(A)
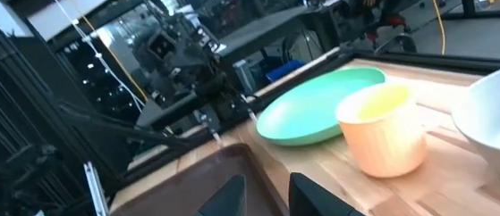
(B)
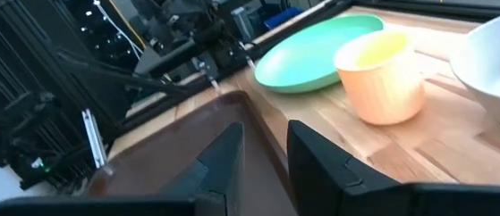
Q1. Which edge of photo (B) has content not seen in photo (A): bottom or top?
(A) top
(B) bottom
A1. B

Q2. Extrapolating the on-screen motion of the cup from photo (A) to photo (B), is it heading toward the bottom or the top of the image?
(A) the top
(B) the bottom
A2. A

